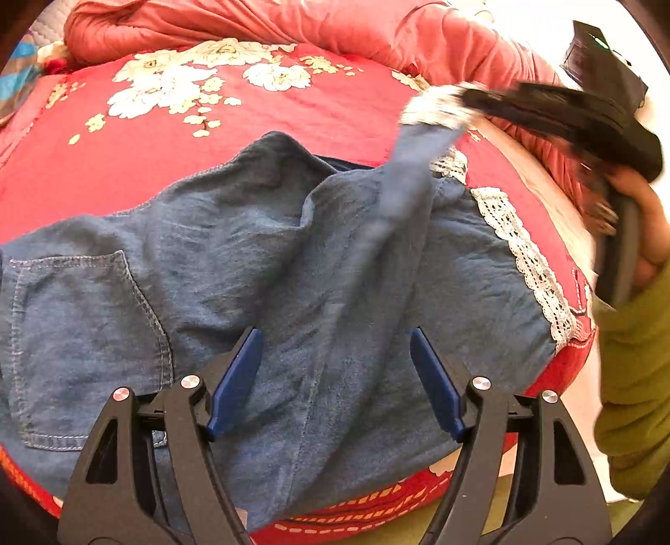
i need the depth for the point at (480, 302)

The depth is 166 mm.

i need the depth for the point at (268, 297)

The depth is 123 mm.

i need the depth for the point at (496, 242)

The depth is 213 mm.

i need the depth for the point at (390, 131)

The depth is 291 mm.

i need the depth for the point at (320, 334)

The depth is 123 mm.

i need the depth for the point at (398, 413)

The depth is 113 mm.

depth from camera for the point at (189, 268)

I'd say 117 mm.

